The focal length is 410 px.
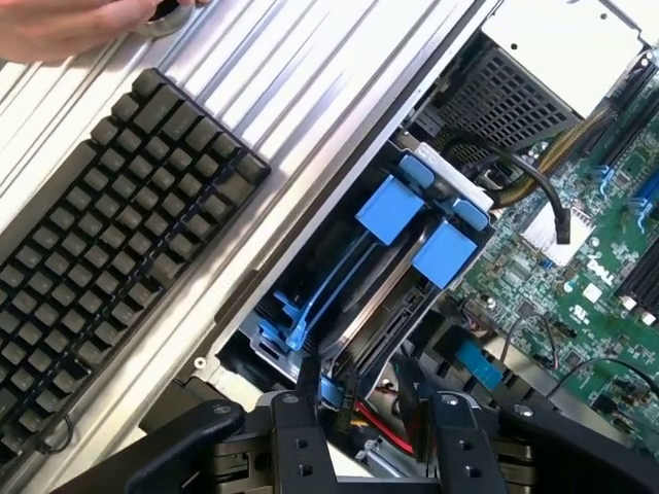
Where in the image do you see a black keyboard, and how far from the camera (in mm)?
(114, 237), 299 mm

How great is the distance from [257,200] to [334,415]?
0.650 feet

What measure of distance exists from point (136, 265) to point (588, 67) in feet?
0.987

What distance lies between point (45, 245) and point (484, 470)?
0.330 meters

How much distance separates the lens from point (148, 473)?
0.253 ft

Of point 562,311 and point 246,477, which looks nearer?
point 246,477

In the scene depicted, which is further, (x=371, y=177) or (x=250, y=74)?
(x=250, y=74)

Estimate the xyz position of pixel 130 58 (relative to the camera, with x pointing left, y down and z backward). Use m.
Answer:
(0.163, -0.158, -0.328)

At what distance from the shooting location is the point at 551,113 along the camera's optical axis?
18.8 cm

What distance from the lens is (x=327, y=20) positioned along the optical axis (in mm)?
336

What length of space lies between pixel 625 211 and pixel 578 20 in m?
0.213

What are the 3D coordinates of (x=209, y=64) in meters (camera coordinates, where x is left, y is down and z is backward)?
(0.099, -0.155, -0.332)

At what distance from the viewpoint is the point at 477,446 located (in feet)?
0.274

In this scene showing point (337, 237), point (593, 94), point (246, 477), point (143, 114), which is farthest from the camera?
point (143, 114)

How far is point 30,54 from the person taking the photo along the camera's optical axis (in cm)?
29.9

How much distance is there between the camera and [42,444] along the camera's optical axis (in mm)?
323

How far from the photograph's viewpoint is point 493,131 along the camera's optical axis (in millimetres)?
236

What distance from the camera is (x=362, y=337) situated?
0.627 ft
